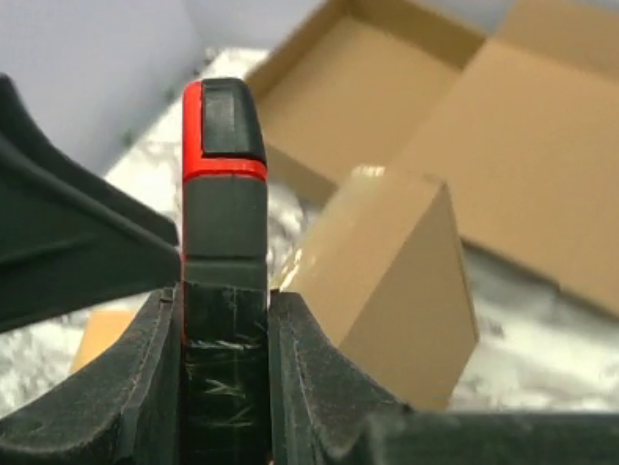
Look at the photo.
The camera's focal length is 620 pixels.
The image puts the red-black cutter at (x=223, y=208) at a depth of 119 millimeters.
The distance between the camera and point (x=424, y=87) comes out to 716 millimeters.
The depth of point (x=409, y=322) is 384 millimeters.
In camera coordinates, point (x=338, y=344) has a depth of 323 millimeters.
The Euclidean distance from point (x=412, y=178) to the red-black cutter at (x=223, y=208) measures 283 millimeters.
